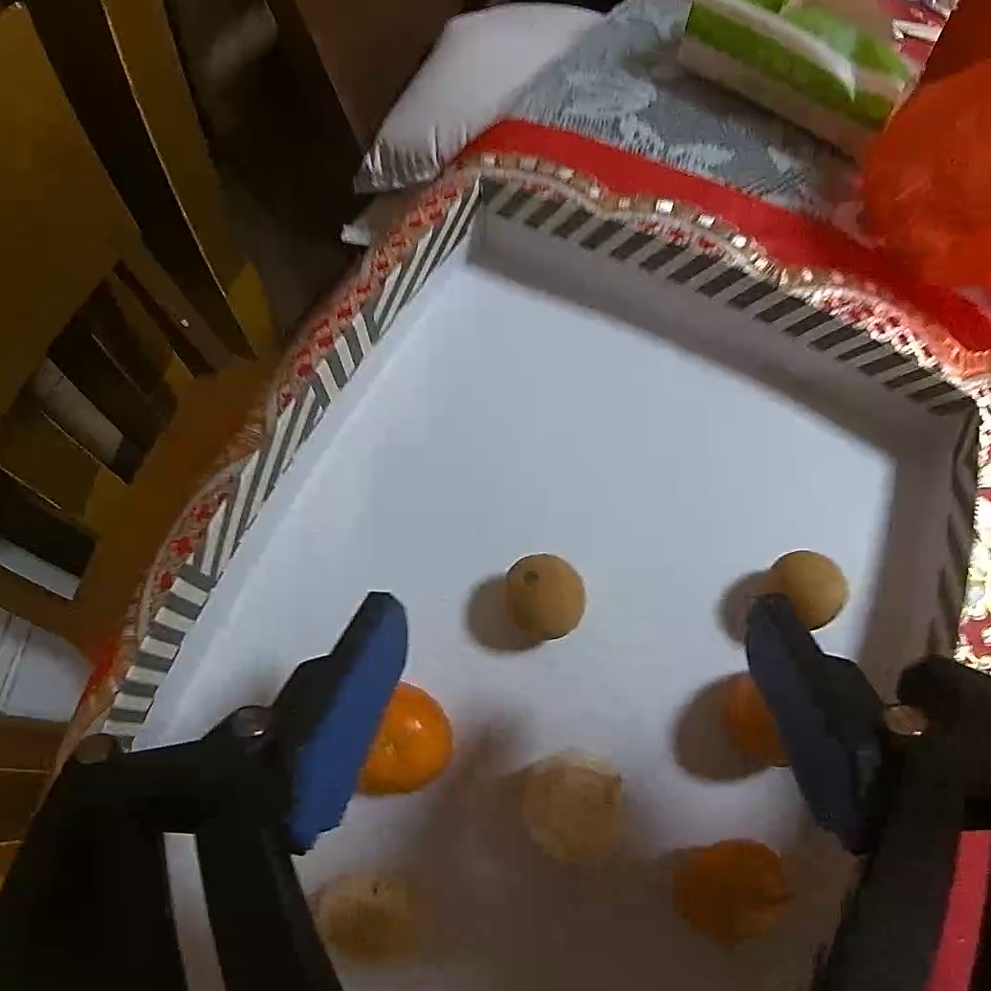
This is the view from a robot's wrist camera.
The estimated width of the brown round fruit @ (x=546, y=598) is 0.9 inches.
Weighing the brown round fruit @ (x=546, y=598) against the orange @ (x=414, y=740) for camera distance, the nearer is the orange.
